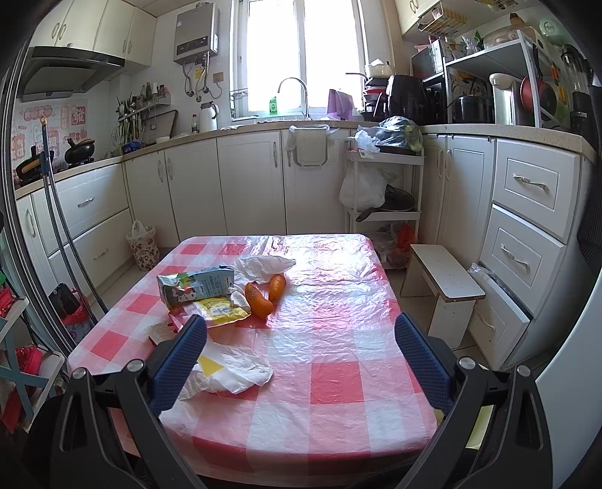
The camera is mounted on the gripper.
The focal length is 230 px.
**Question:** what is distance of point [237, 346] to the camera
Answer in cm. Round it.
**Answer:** Roughly 27 cm from the viewpoint.

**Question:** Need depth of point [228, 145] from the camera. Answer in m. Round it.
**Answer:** 1.15 m, roughly.

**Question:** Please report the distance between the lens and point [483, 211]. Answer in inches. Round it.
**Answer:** Point [483, 211] sits about 24 in away.

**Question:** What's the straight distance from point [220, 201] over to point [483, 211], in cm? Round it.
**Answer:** ~132 cm

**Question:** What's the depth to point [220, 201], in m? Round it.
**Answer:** 1.30 m, roughly.

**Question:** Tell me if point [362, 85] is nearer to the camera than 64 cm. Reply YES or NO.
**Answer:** NO

